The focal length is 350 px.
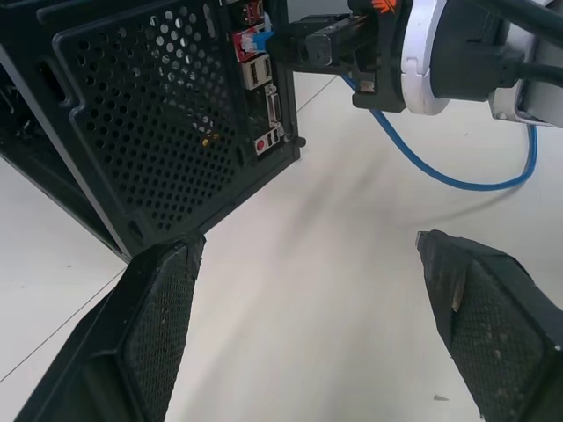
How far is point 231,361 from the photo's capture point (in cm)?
20.2

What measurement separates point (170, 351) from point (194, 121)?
0.19 m

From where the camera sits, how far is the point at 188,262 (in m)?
0.09

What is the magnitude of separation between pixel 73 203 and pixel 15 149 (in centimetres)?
17.5

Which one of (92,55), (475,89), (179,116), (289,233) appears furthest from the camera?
(289,233)

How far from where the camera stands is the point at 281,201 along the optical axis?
1.010 feet

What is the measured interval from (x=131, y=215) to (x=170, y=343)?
0.558 ft

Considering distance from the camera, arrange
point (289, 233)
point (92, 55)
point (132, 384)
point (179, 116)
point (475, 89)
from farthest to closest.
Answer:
point (289, 233) > point (179, 116) > point (92, 55) > point (475, 89) > point (132, 384)

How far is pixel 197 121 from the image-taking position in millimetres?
241

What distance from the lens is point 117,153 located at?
8.02 inches

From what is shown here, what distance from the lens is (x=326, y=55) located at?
0.15m

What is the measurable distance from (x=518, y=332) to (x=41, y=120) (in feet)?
0.69

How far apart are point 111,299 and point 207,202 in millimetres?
215

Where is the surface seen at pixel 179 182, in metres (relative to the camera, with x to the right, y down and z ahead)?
(-0.073, -0.022, 0.248)

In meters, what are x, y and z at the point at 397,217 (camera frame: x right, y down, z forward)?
(0.090, 0.003, 0.271)

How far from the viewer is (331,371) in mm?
190

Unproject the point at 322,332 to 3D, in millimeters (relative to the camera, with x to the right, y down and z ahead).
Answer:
(24, 72, 208)

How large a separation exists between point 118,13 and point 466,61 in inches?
6.67

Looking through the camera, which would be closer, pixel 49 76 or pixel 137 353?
pixel 137 353

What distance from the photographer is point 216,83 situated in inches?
9.53

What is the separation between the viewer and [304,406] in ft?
0.59

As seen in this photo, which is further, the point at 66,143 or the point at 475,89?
the point at 66,143
